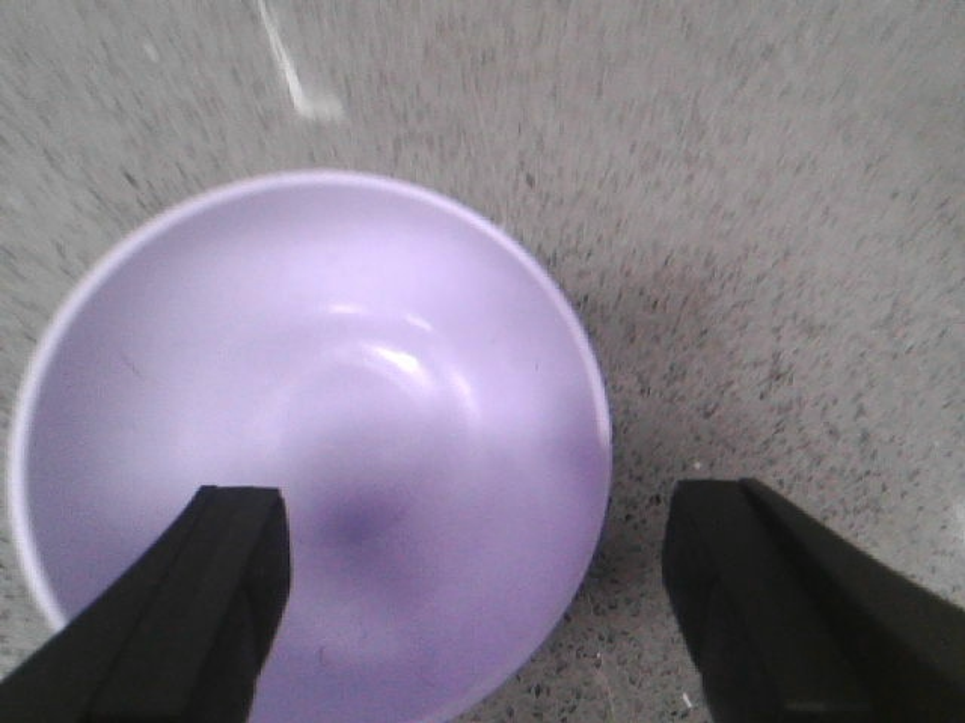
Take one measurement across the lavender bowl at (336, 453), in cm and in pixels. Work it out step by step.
Actual span: about 12.7 cm
Edges: (57, 318), (583, 573)
Span in the image = sqrt((583 - 57)^2 + (573 - 318)^2) = 585 px
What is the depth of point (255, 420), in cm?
20.1
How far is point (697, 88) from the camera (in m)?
0.273
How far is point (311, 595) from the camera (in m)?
0.189
